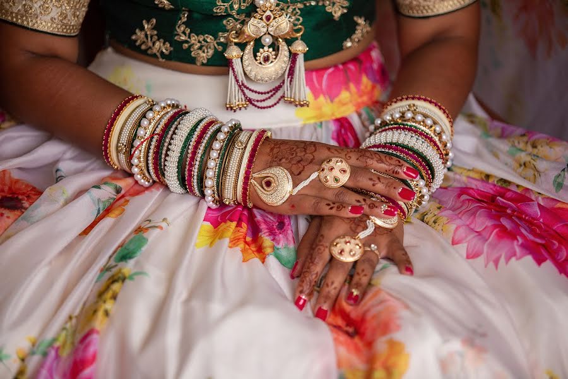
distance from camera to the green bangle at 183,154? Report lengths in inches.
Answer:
28.5 in
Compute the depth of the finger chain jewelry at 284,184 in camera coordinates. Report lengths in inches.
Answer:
27.7 in
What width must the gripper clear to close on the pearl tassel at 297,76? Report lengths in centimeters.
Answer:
2.0 cm
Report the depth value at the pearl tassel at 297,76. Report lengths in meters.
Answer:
0.785 m
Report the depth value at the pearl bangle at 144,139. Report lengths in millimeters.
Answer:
731 mm
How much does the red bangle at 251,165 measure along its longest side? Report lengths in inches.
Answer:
2.6 in
